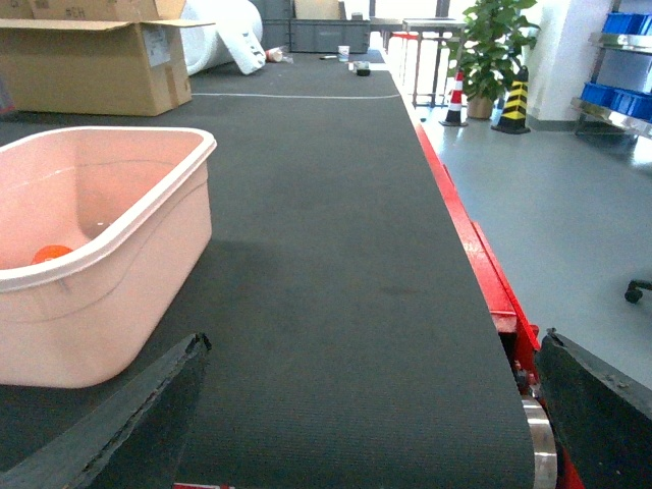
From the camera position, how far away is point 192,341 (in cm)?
9.8

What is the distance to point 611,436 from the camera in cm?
7.7

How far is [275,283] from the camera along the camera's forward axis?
48.9 cm

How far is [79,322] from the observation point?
11.74 inches

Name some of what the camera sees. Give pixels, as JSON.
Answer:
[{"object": "striped cone", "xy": [514, 102]}, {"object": "potted plant", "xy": [499, 42]}, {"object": "box", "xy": [103, 234]}]

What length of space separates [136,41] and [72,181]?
2.506 feet

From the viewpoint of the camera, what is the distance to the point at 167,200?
387 mm

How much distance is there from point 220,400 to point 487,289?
13.02 inches

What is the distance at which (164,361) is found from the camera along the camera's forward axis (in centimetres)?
8.9

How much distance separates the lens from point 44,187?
500 millimetres

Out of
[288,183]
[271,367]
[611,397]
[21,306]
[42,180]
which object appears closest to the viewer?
[611,397]

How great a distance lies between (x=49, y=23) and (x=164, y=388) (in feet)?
4.491

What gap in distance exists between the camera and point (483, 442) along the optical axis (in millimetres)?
321

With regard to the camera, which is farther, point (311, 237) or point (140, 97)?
point (140, 97)

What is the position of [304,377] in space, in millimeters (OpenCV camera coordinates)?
(-26, 113, 369)

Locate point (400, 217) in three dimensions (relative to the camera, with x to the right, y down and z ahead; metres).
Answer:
(0.109, -0.056, 0.649)

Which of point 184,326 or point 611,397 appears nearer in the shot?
point 611,397

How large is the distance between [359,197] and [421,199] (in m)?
0.108
